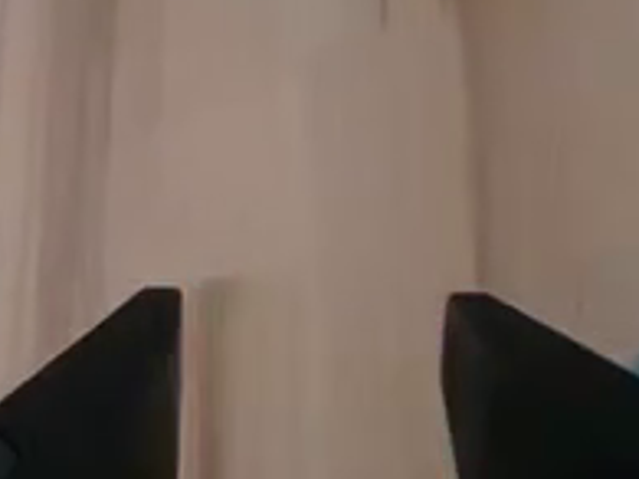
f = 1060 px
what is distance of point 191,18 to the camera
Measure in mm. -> 326 mm
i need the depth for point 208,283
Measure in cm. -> 30.2 cm
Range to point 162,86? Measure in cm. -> 32.5 cm
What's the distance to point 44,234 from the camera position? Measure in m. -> 0.333 m
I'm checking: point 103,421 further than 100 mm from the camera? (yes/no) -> no
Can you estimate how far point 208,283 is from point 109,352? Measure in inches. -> 8.5 in
